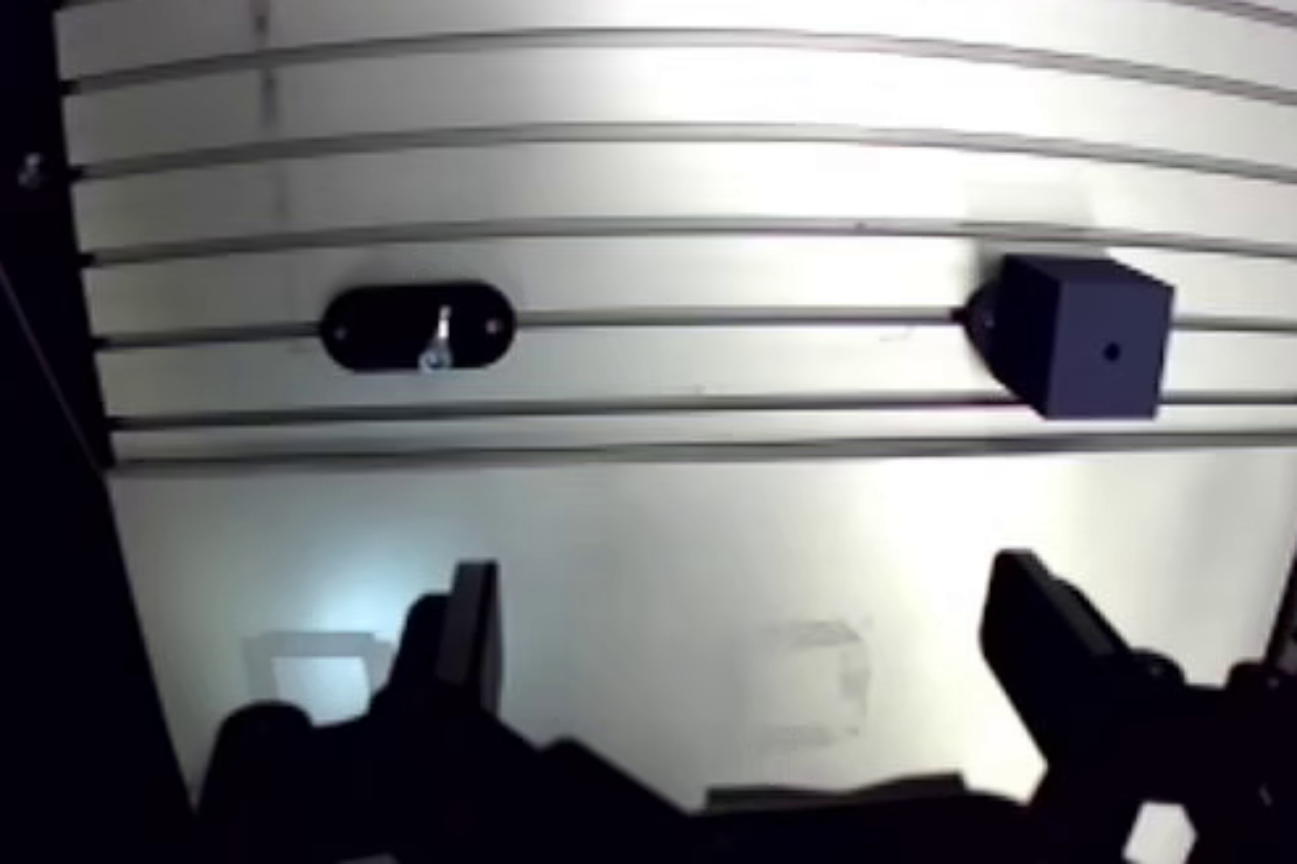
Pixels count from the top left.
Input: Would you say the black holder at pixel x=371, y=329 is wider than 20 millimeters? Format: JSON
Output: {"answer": true}
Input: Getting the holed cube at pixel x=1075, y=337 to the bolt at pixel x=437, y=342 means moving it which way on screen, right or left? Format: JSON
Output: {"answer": "left"}
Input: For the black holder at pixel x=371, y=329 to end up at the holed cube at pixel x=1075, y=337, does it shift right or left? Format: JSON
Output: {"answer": "right"}
